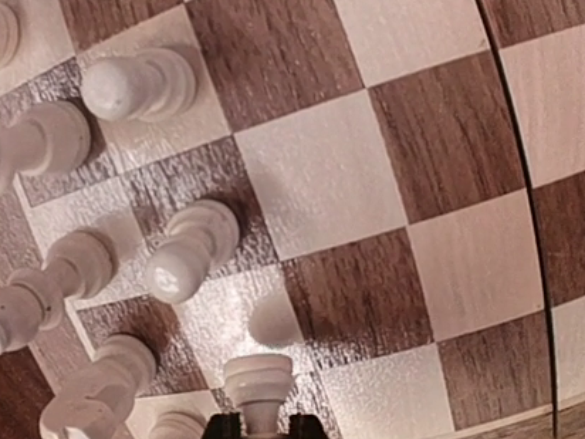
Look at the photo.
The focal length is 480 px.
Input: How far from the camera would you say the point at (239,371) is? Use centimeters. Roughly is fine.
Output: About 10 centimeters.
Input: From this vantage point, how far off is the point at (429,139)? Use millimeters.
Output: About 97 millimeters.
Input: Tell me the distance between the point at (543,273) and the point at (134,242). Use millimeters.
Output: About 98 millimeters.
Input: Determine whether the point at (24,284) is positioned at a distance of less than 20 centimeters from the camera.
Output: Yep.
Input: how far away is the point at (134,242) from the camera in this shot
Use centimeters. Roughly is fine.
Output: About 11 centimeters.
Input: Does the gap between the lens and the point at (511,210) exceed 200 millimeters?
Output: Nope.
